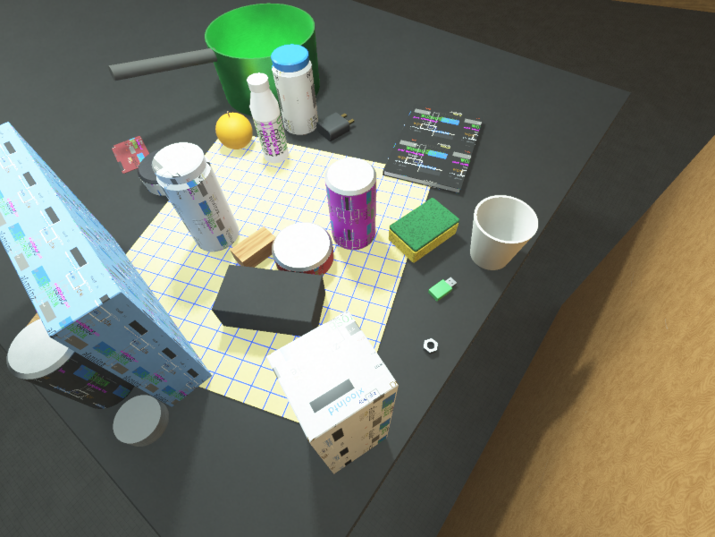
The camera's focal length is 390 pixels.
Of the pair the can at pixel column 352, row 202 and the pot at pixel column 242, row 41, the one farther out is the pot.
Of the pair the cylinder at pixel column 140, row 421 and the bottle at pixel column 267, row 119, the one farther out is the bottle.
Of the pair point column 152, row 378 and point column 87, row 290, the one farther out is point column 152, row 378.
